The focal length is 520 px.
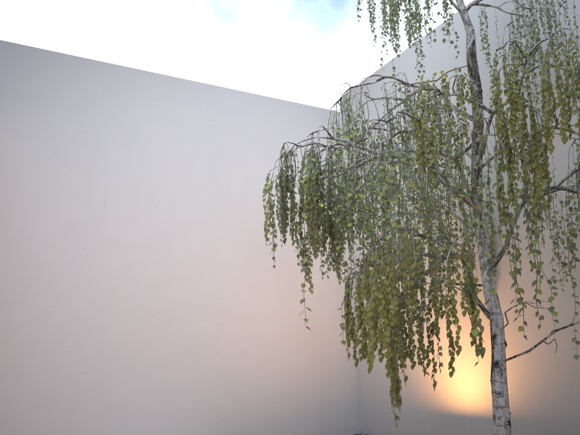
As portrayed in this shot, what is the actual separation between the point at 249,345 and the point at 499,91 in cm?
325

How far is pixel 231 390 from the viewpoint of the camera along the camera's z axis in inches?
176

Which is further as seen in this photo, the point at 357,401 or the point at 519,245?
the point at 357,401

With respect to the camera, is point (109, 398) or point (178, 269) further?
point (178, 269)

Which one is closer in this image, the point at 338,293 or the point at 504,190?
the point at 504,190

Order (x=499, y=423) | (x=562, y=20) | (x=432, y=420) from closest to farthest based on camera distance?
(x=499, y=423), (x=562, y=20), (x=432, y=420)

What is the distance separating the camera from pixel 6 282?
13.3 feet

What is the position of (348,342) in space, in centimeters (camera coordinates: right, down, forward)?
(27, 59, 246)

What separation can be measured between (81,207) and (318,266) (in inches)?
75.7

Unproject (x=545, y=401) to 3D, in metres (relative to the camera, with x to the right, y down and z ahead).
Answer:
(1.60, 1.18, 2.97)

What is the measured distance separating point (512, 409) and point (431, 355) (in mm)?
907

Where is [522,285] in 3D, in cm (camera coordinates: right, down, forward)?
(152, 44, 321)

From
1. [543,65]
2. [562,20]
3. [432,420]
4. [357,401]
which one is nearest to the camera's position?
[543,65]

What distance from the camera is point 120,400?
4151 mm

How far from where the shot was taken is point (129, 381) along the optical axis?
4.20 meters

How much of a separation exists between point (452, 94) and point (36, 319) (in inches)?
125

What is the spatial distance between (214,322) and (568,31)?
3.41m

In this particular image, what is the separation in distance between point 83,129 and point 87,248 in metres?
0.89

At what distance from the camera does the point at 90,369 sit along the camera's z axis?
4124mm

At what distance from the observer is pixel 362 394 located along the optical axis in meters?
4.88

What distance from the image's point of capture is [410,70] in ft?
14.8

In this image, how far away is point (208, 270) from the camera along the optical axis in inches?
182

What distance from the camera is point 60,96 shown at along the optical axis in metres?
4.46
